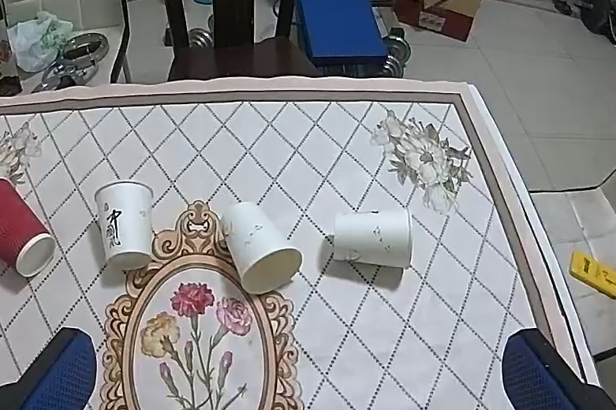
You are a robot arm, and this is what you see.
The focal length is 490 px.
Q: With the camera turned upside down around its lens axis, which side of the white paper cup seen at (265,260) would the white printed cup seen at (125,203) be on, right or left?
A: right
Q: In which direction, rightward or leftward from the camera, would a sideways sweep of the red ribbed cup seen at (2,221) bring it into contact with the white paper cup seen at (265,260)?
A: rightward
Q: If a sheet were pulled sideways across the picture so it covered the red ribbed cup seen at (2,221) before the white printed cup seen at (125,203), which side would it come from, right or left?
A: left
